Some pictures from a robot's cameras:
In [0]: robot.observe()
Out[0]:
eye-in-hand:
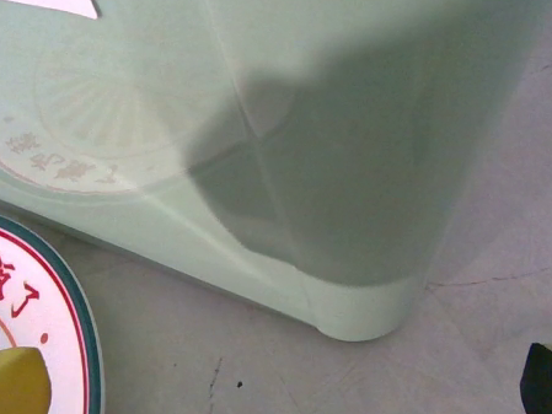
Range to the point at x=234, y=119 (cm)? 7.1 cm
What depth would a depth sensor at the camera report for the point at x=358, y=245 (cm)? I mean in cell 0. 9.4 cm
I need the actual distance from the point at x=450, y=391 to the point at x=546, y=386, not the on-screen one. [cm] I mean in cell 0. 5.8 cm
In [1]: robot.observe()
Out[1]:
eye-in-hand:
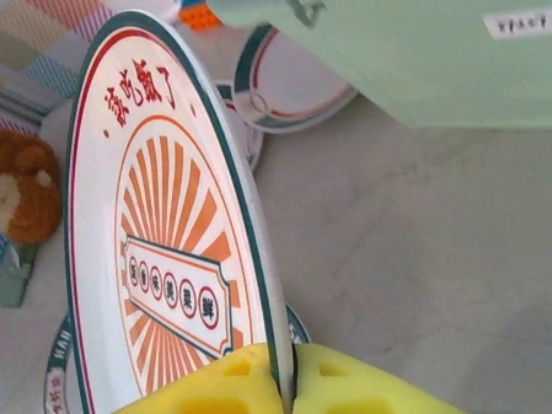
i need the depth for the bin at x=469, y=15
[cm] 20.4 cm
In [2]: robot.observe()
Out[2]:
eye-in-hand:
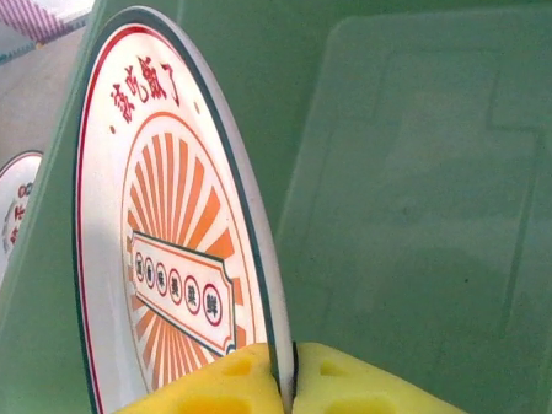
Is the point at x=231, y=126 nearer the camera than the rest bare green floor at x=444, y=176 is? Yes
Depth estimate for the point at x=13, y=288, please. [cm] 22.9 cm
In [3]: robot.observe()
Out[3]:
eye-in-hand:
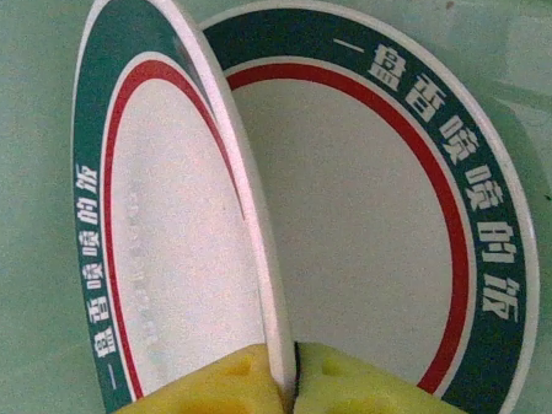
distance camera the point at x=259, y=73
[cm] 17.4 cm
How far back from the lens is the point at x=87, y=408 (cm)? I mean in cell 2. 24.7 cm
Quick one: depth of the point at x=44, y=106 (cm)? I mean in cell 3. 21.3 cm
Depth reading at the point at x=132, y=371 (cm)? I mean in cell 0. 15.7 cm
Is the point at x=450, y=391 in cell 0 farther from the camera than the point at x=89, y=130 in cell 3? No
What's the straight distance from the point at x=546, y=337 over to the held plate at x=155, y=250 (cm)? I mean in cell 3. 13.3 cm
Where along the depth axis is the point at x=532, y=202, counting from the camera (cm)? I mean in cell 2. 29.4 cm
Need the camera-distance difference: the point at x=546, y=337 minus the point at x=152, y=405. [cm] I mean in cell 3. 7.9 cm
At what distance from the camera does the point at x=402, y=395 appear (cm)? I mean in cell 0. 14.3 cm
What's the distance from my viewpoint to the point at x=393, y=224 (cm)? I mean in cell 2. 33.9 cm
